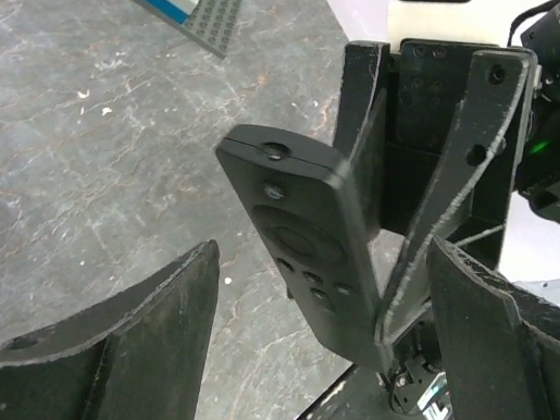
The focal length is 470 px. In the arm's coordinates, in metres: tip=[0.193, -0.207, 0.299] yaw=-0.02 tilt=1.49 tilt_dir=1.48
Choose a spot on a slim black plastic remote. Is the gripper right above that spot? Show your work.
Slim black plastic remote: pixel (289, 173)
Spot straight below the gripper: (323, 252)
Offset right in the image ≈ -0.033 m
Offset up in the image ≈ 0.000 m
Image right, in the arm's axes = (cos(yaw), sin(yaw)) = (cos(-0.02), sin(-0.02)) = (1.000, -0.020)
Image up, in the arm's axes = (-sin(yaw), cos(yaw)) = (0.020, 1.000)
Move = offset right × image right + offset up × image up = -0.033 × (1.000, -0.020) + 0.000 × (0.020, 1.000) = (-0.033, 0.001) m
Target = tip + move = (0.193, -0.207) + (-0.033, 0.001) = (0.160, -0.206) m
Distance to move = √((-0.033)² + 0.001²) = 0.033 m
Lined up (within 0.02 m)? 0.033 ≥ 0.02, so no
